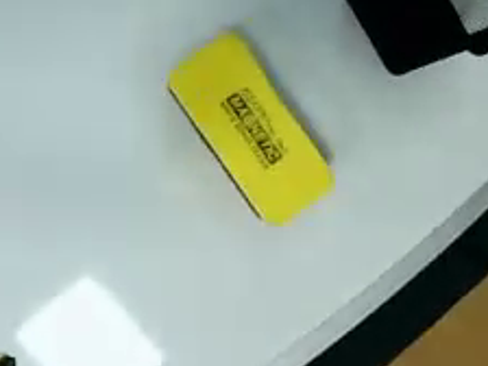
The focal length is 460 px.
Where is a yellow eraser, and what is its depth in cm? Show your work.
Pixel: (218, 86)
Opposite edges: (197, 50), (302, 208)
Size in pixels = √((302 − 197)² + (208 − 50)²) = 190 px
Real size ≈ 10.9 cm
Depth = focal length × real size / size in pixels = 460 × 10.9 / 190 = 26.4 cm
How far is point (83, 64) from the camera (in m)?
0.26
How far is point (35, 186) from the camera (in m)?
0.26
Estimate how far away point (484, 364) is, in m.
1.25
